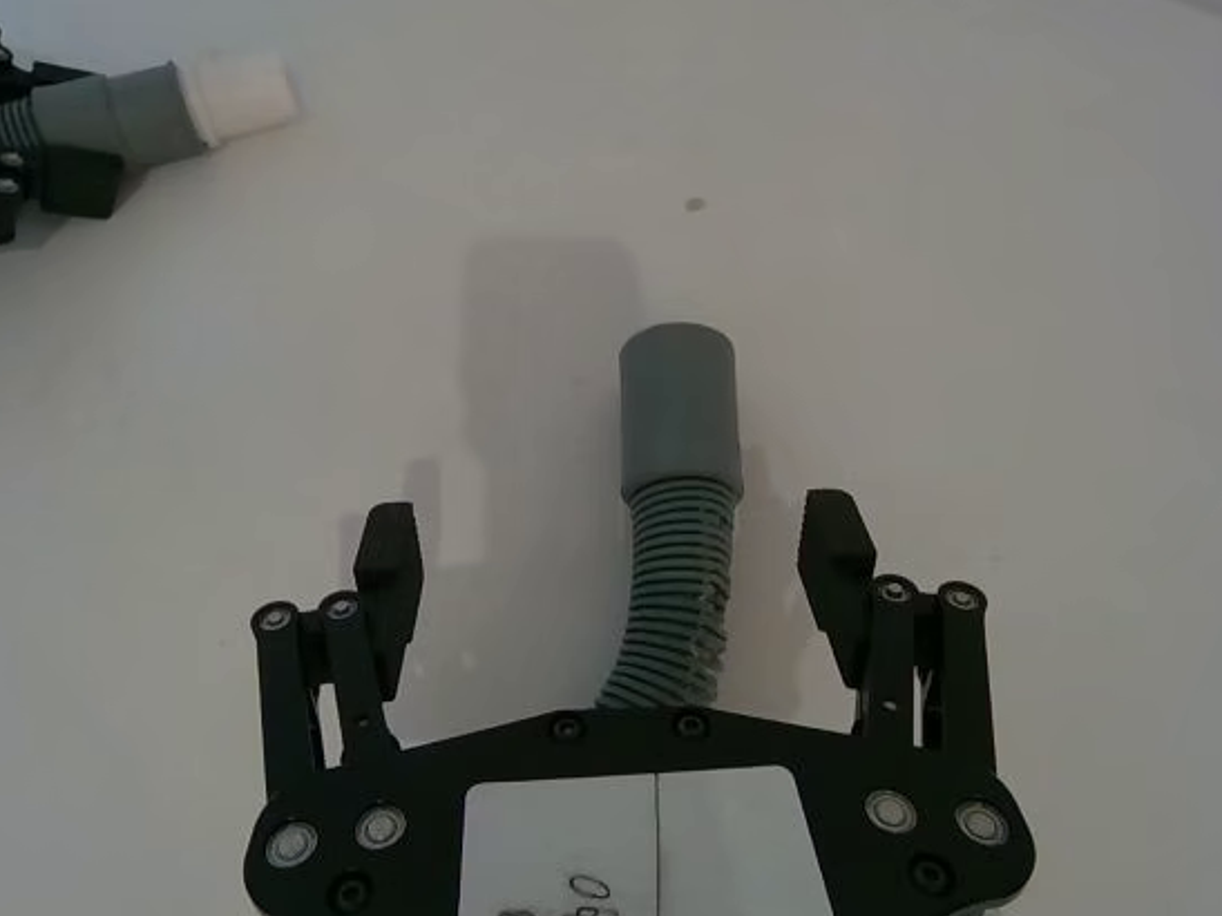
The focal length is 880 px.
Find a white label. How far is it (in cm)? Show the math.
Position in the image: (597, 834)
Edge pixels: (463, 867), (818, 867)
Apparent size = 818 - 463 = 355 px
Actual size: about 4.1 cm
Distance = focal length * actual size / apparent size = 880 * 4.1 / 355 = 10.2 cm
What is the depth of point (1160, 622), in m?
0.216
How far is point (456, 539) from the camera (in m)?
0.230
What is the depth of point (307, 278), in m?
0.268
